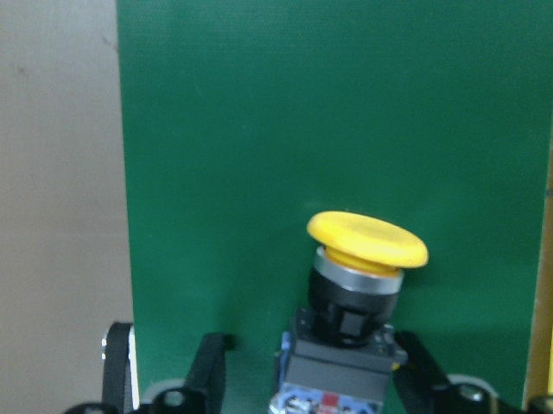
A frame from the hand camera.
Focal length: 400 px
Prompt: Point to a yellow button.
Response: (368, 245)

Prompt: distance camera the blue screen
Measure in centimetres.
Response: blue screen not visible

